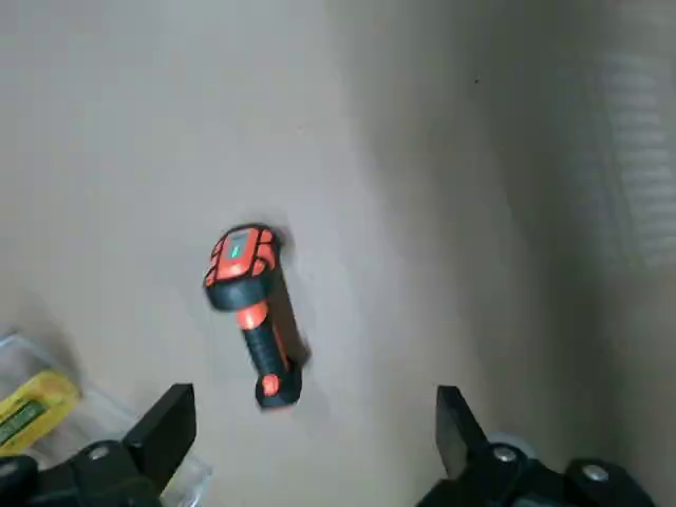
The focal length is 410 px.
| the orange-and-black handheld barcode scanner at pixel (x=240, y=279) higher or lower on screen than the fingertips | higher |
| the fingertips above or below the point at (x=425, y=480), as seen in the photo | above |
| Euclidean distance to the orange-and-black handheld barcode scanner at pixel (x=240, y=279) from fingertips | 25 cm |
